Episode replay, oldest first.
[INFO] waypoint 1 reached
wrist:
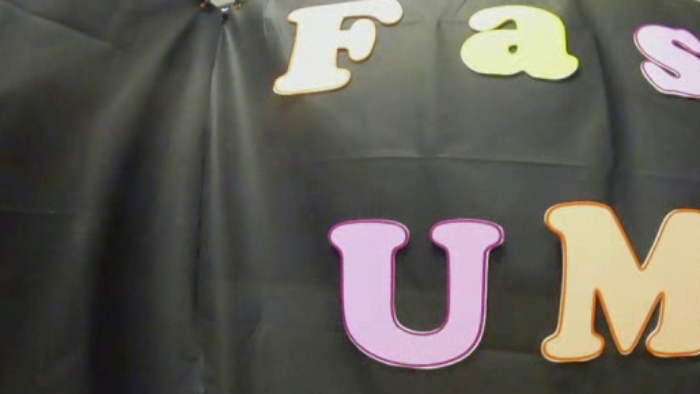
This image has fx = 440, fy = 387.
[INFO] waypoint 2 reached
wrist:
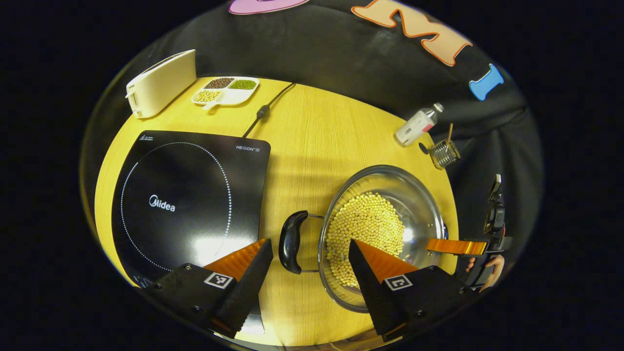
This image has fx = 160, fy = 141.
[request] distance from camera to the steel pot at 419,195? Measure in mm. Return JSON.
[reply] {"answer_mm": 257}
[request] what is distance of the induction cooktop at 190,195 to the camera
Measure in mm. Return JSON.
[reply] {"answer_mm": 146}
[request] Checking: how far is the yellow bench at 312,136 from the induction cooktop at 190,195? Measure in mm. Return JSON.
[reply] {"answer_mm": 251}
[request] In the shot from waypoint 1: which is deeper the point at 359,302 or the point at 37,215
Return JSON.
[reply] {"answer": "point at 359,302"}
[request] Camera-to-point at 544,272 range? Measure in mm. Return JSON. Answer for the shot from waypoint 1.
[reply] {"answer_mm": 685}
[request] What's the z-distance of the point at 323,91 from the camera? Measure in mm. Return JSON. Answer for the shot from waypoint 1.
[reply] {"answer_mm": 903}
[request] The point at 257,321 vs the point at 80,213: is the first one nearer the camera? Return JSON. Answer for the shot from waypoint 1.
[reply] {"answer": false}
